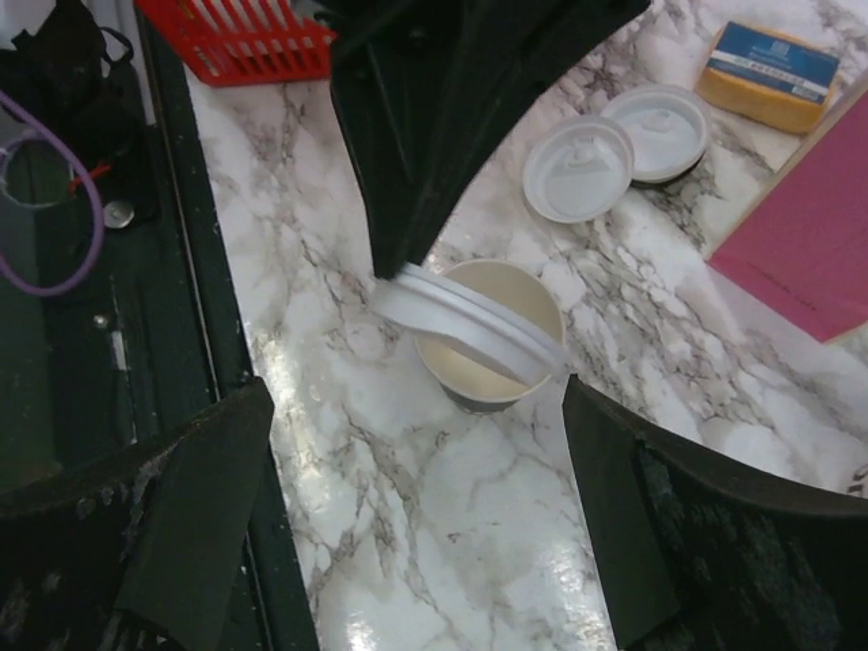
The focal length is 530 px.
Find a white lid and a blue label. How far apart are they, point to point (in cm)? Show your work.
White lid: pixel (665, 118), depth ≈ 45.6 cm
Blue label: pixel (800, 71), depth ≈ 45.5 cm
Gap across the image ≈ 12.4 cm
Depth gap = 45.6 - 45.5 = 0.1 cm
Distance = √(gap across the image² + depth gap²) = √(12.4² + 0.1²) = 12.4 cm
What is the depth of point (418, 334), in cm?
20.7
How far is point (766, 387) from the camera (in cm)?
39.7
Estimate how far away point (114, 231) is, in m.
0.47
